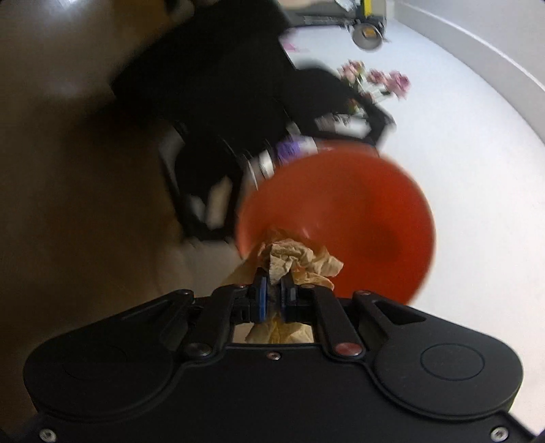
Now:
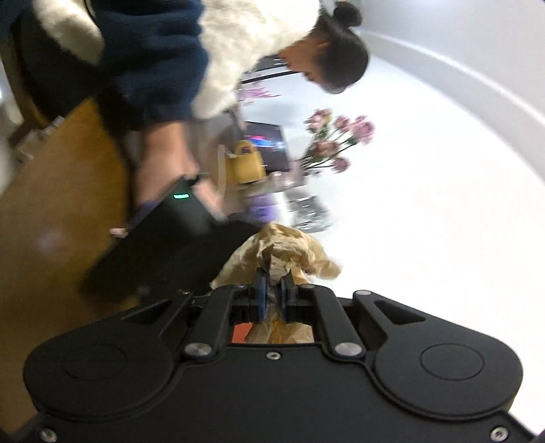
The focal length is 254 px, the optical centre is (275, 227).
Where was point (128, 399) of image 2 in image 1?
on the gripper
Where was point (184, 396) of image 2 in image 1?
on the gripper
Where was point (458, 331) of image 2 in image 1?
on the gripper
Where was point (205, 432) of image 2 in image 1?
on the gripper
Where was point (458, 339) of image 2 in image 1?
on the gripper
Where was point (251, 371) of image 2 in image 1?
on the gripper
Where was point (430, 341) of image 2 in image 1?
on the gripper
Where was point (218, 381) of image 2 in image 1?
on the gripper
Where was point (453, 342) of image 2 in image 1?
on the gripper
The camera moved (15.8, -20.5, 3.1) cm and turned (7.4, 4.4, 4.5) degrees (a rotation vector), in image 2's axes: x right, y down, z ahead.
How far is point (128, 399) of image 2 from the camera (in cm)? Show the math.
In image 1: it moves with the camera, so can't triangulate
Estimated depth ~ 3.6 cm
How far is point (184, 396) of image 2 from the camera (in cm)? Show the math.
In image 1: it moves with the camera, so can't triangulate
Estimated depth ~ 4.1 cm
